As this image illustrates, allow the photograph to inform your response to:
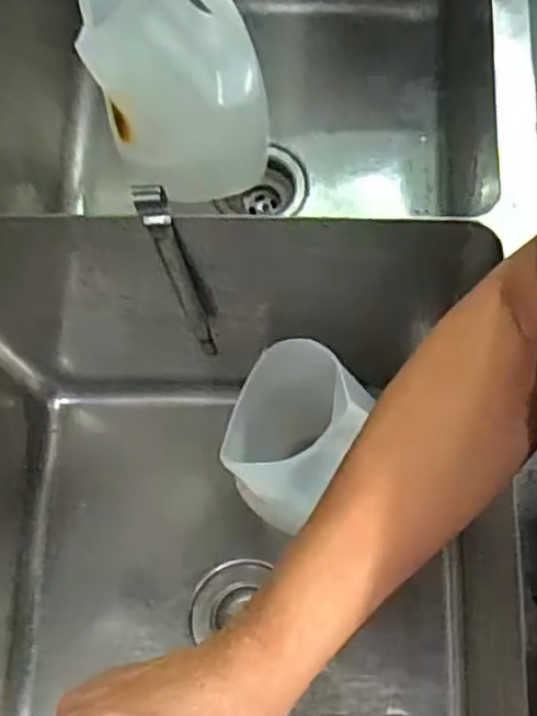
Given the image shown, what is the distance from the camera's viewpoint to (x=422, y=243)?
52.9 cm

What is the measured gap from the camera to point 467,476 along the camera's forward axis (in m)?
0.28

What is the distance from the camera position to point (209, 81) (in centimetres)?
78.8

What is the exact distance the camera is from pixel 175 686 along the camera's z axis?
0.829 ft

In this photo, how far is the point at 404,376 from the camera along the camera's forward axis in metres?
0.30

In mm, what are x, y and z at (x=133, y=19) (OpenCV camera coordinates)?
(-107, -283, 735)

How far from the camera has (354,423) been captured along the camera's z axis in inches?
19.80

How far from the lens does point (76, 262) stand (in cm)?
60.2

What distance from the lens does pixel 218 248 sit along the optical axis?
1.869 feet

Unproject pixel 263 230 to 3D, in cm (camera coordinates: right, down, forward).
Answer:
(0.3, -8.3, 54.5)

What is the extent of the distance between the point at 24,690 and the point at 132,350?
36.0cm

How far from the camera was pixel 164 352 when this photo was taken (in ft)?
2.40

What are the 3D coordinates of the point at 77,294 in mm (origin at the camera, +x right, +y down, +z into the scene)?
(-152, -41, 647)
